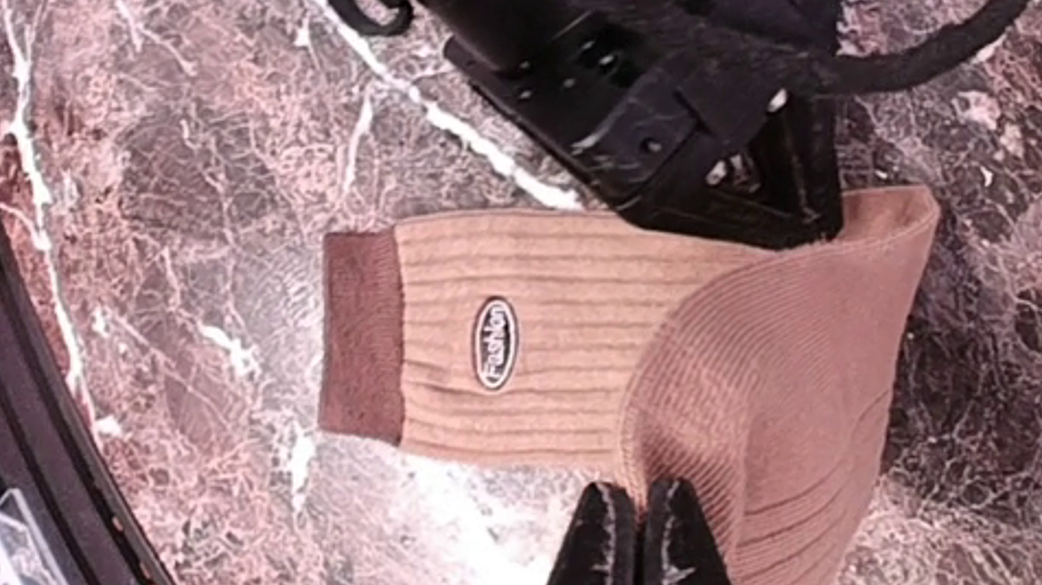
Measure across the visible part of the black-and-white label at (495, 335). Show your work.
Real size ≈ 2.9 cm
Opposite edges: (495, 299), (495, 391)
Apparent size = 391 - 299 = 92 px
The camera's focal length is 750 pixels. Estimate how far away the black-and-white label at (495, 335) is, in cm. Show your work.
Distance from the camera = focal length × real size / apparent size = 750 × 2.9 / 92 = 23.6 cm
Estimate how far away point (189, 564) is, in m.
0.221
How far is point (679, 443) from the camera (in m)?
0.097
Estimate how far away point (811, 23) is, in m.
0.133
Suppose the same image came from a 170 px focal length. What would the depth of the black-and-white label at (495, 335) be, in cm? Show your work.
Distance from the camera = focal length × real size / apparent size = 170 × 2.9 / 92 = 5.4 cm
